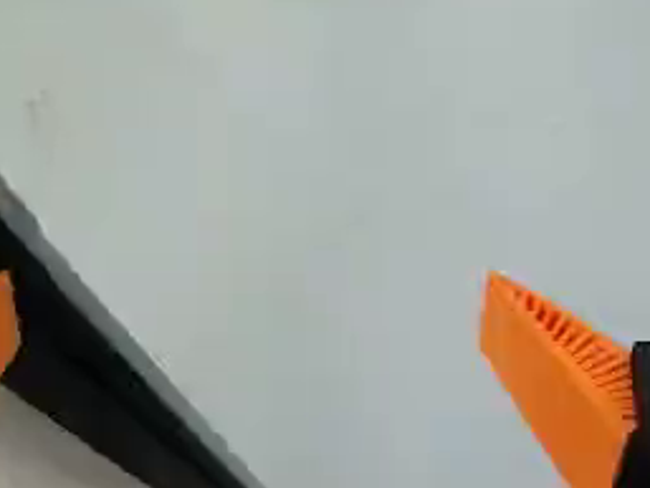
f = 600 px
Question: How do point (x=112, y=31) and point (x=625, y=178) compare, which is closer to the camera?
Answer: Point (x=625, y=178).

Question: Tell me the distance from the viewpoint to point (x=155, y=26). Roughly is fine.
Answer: 162cm.

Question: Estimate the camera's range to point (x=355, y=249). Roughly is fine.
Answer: 112cm.

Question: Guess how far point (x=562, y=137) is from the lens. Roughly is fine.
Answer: 119cm.

